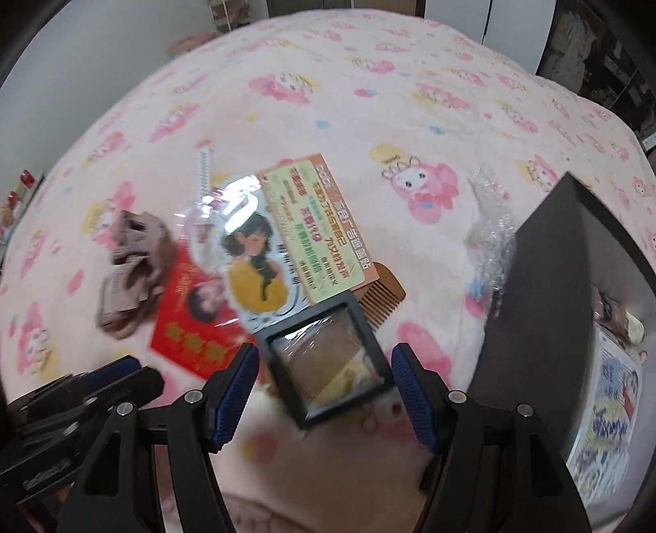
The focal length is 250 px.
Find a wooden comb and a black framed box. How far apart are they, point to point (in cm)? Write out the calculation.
Wooden comb: at (381, 295), depth ≈ 17.8 cm
Black framed box: at (328, 365), depth ≈ 16.2 cm
Difference in the image plane ≈ 6.0 cm
Depth difference = 17.8 - 16.2 = 1.6 cm
Distance = sqrt(difference in the image plane^2 + depth difference^2) = sqrt(6.0^2 + 1.6^2) = 6.2 cm
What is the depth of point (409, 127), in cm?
25.1
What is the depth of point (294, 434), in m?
0.144
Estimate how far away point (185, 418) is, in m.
0.061
